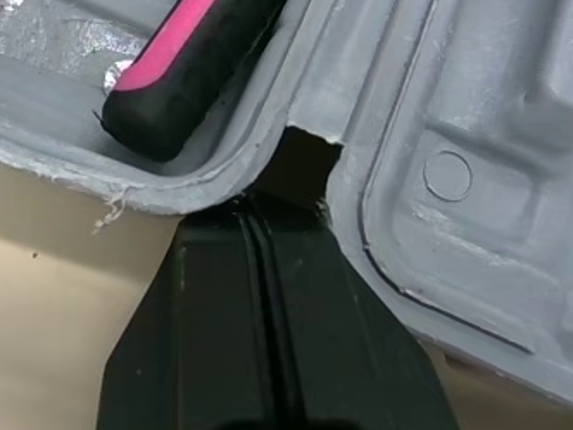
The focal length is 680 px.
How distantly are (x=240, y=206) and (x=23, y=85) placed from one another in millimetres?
37

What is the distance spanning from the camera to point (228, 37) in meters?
0.092

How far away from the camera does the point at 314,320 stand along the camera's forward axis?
0.220ft

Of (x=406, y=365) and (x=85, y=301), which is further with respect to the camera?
(x=85, y=301)

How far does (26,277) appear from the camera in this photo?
96 mm

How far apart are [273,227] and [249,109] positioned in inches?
0.62

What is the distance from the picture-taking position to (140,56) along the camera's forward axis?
0.090m

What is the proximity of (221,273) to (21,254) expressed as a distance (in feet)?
0.127

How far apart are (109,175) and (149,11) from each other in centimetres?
3.3

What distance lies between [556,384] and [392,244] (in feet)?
0.085

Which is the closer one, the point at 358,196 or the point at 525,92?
the point at 358,196

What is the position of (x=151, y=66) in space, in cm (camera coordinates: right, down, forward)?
(-1.8, -2.0, 8.8)

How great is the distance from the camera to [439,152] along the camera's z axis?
0.104 metres

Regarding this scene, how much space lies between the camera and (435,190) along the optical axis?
102 millimetres

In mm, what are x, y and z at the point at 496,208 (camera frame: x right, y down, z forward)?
(31, -1, 105)

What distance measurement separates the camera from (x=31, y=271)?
0.096m

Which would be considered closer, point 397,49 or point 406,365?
point 406,365

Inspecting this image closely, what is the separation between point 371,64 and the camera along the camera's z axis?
90 millimetres

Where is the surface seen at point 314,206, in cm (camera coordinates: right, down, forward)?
(0.3, -0.1, 8.8)

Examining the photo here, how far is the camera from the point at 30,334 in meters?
0.095
